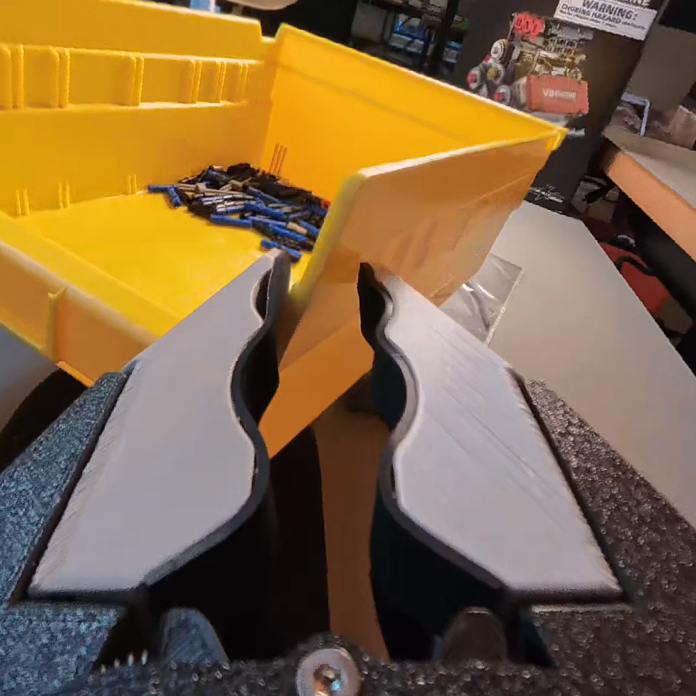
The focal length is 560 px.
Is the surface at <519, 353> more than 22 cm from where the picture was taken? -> Yes
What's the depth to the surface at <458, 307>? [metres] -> About 0.417 m
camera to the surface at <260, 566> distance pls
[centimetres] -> About 7.6 cm
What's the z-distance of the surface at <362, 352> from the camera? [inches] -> About 7.9 in
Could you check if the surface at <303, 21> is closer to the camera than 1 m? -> No
